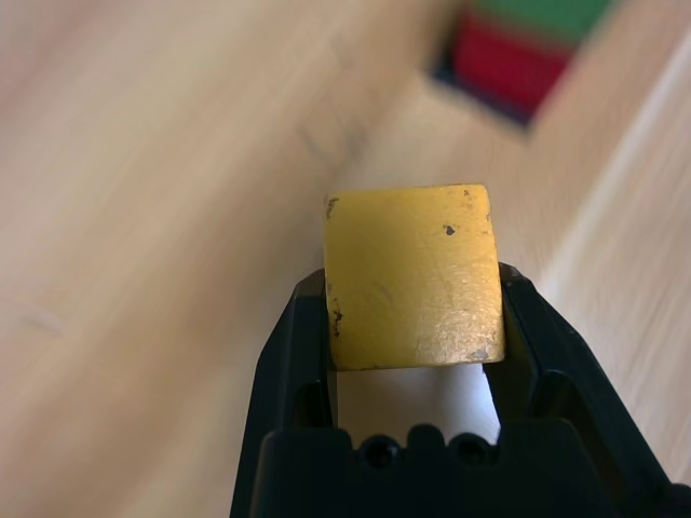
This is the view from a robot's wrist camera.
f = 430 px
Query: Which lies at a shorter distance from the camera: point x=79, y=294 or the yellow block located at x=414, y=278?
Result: The yellow block located at x=414, y=278, by the look of it.
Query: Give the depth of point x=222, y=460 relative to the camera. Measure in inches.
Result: I'd say 5.8 in.
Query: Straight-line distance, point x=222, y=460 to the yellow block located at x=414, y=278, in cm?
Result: roughly 9.9 cm
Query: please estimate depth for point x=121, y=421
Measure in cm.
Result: It's 15.3 cm away.
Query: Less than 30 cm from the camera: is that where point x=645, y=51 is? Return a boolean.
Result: True
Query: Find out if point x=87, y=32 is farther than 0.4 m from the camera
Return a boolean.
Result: False
